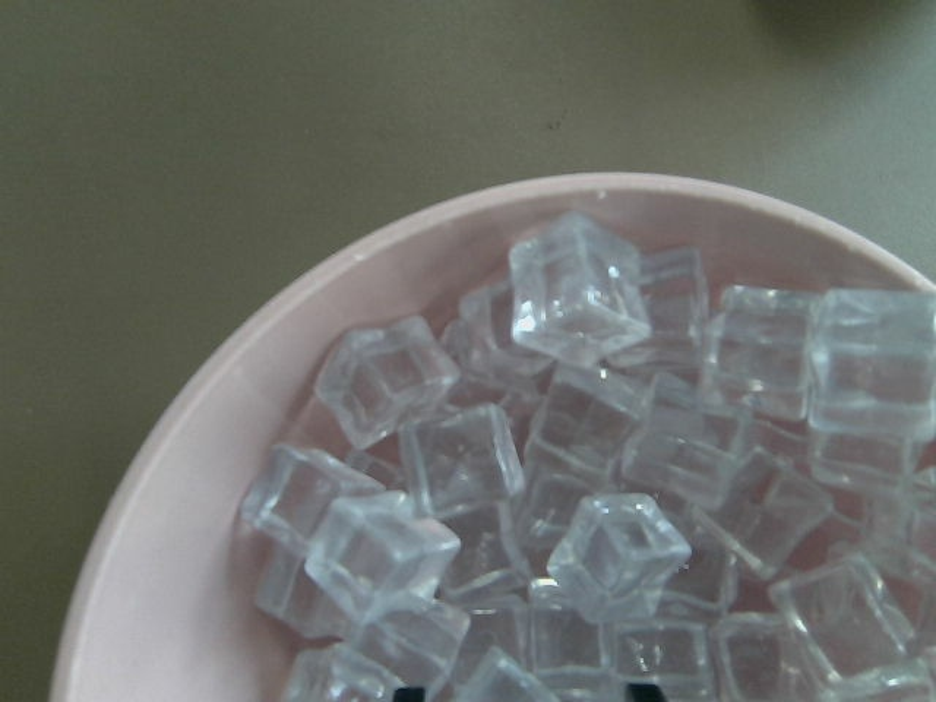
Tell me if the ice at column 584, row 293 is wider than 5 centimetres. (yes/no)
No
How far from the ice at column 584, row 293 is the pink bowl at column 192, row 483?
They're about 8.5 centimetres apart.
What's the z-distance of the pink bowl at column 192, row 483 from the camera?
13.1 centimetres from the camera.
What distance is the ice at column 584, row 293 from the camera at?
It's roughly 13.3 centimetres from the lens.
